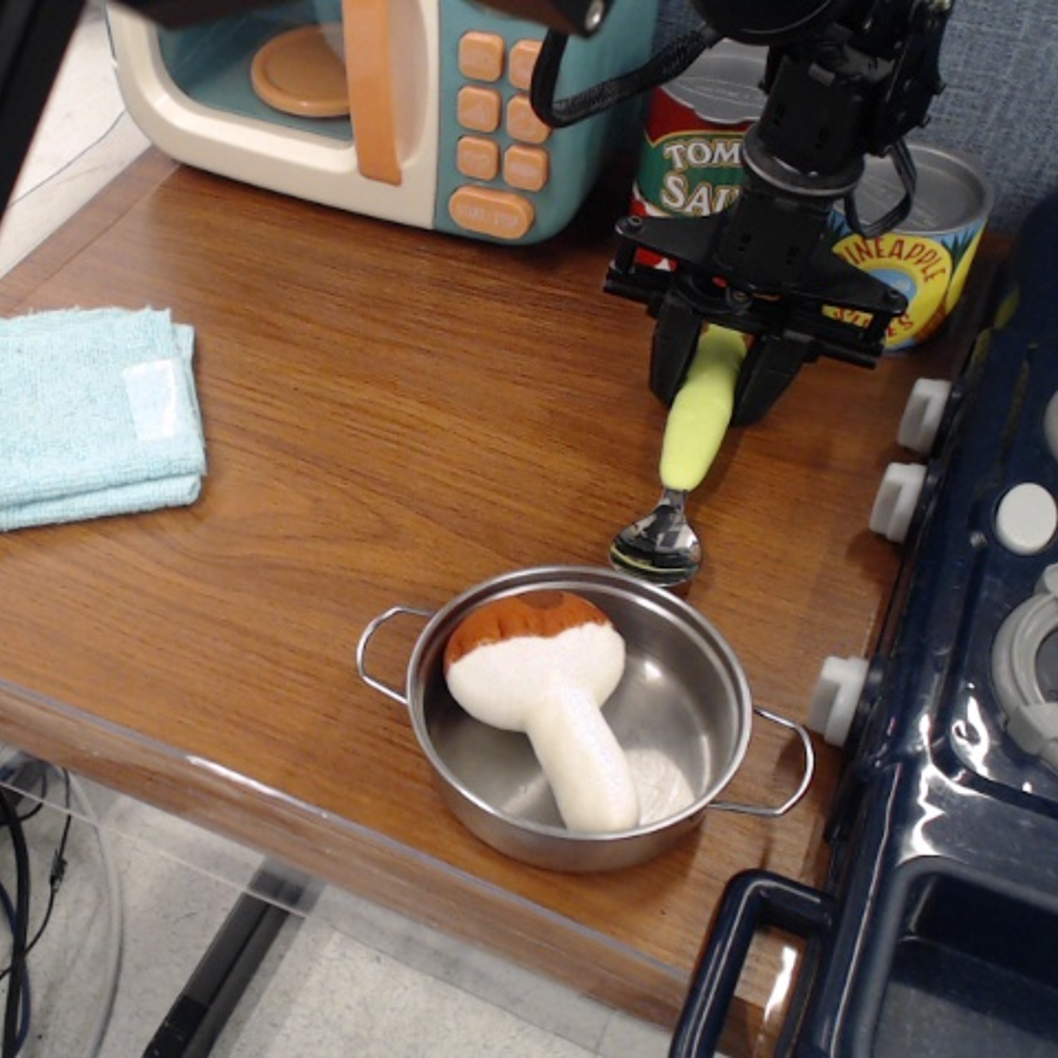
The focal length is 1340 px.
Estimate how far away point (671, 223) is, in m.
0.483
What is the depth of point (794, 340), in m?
0.476
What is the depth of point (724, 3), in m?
0.339
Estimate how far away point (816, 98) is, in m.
0.414
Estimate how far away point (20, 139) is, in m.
0.173
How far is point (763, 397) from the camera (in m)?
0.500
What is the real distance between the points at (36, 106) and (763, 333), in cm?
36.6
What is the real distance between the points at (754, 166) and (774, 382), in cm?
9.0
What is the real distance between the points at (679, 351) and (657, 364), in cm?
1.2
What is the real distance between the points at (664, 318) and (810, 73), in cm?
10.4
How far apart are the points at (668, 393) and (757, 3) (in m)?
0.215
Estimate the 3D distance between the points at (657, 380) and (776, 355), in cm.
4.7
